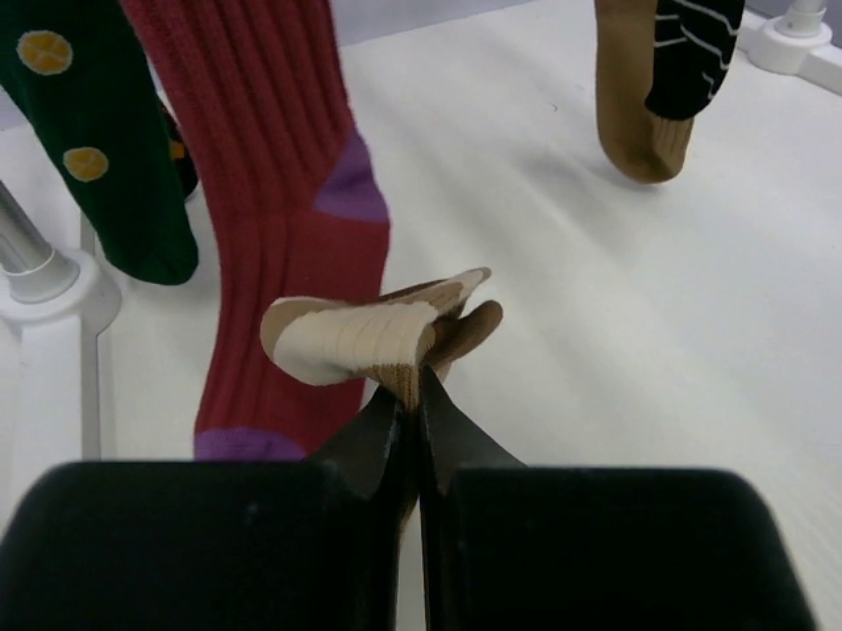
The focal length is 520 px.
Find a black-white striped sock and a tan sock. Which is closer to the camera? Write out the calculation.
Black-white striped sock: pixel (697, 32), depth ≈ 23.1 cm
Tan sock: pixel (325, 342), depth ≈ 12.7 cm
Depths: 12.7 < 23.1
Closer to the camera: tan sock
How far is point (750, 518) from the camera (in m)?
0.033
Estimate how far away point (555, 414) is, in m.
0.256
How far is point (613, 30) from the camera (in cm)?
26.3
